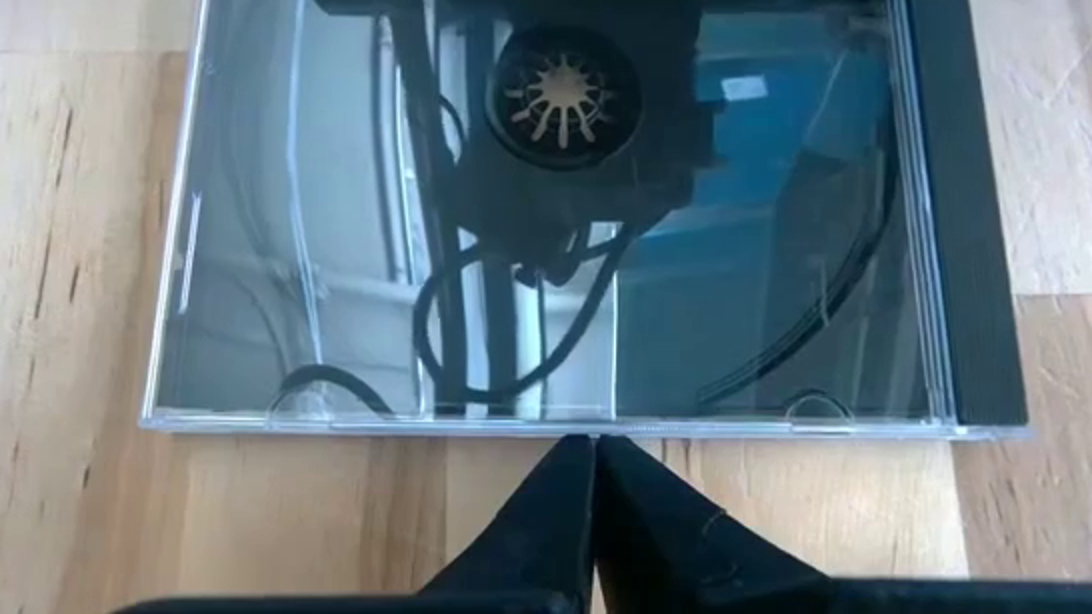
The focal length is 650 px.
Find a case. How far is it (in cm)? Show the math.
Position in the image: (575, 205)
Edge pixels: (171, 210), (995, 210)
Apparent size = 995 - 171 = 824 px
True size ~ 13.4 cm
Distance = focal length * true size / apparent size = 650 * 13.4 / 824 = 10.6 cm
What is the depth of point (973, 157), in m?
0.107
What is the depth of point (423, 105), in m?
0.109
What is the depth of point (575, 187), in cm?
10.6
